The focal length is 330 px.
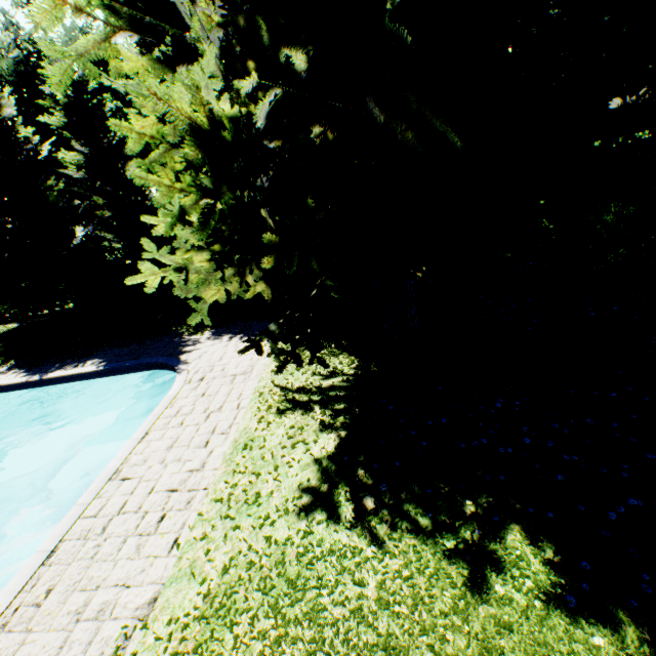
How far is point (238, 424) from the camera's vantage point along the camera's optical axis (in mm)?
7336

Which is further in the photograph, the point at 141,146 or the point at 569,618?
the point at 141,146

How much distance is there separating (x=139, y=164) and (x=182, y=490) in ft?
22.9

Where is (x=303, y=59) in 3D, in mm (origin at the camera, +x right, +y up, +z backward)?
(-394, 4380, -5359)

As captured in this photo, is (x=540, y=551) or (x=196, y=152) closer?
(x=196, y=152)

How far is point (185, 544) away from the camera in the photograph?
4984mm

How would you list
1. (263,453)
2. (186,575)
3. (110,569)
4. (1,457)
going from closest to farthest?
1. (186,575)
2. (110,569)
3. (263,453)
4. (1,457)

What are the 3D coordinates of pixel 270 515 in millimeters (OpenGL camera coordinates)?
(-896, -2894, -5074)

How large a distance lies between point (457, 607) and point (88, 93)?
22.9 m

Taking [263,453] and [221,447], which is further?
[221,447]

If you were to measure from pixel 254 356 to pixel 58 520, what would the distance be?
6.60 meters

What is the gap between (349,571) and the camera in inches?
162

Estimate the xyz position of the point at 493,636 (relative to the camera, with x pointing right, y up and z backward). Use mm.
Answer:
(1676, -3118, -3320)

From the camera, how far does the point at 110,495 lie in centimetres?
621

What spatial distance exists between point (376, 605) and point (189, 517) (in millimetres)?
3283

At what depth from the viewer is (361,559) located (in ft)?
14.0

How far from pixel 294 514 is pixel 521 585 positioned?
301 cm

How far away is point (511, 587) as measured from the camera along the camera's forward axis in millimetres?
3672

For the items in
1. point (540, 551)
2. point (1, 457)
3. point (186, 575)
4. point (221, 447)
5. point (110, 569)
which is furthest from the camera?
point (1, 457)

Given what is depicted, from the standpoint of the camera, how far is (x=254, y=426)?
282 inches

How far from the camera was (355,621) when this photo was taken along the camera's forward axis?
3695 mm

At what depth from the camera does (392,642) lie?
3.47 m

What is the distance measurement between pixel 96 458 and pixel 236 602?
9.28m
